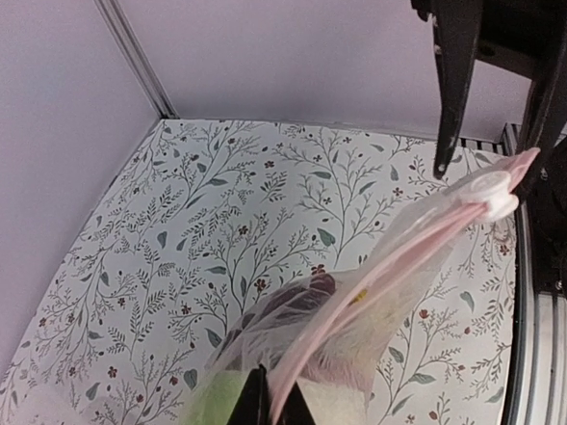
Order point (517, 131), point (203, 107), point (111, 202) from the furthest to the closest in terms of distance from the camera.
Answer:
point (203, 107)
point (111, 202)
point (517, 131)

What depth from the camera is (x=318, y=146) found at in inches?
21.06

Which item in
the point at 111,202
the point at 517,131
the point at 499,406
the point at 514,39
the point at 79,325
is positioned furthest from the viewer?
the point at 111,202

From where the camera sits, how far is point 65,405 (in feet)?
1.141

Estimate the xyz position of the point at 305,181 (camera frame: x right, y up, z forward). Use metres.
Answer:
(0.034, 0.047, 0.496)

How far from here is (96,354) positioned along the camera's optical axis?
39.1cm

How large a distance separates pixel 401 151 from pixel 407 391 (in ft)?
1.151

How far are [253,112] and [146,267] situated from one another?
15.14 inches

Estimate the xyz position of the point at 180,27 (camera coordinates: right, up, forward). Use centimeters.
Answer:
(-19.2, 35.1, 53.3)

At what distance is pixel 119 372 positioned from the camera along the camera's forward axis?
0.371 meters

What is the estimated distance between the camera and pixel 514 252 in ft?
1.176

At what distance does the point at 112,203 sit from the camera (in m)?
0.564

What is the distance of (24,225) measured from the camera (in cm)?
44.1

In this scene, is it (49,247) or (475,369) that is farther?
(49,247)

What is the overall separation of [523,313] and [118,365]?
1.732 ft

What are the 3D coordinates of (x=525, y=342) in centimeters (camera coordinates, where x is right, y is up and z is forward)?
(28.5, -15.1, 29.3)

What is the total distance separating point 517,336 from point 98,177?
744 mm

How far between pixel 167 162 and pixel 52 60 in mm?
298

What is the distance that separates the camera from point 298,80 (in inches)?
22.36

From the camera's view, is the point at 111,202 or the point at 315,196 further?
the point at 111,202

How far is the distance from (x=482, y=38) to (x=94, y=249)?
23.31 inches

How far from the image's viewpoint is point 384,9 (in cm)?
40.8

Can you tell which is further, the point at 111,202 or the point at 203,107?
the point at 203,107
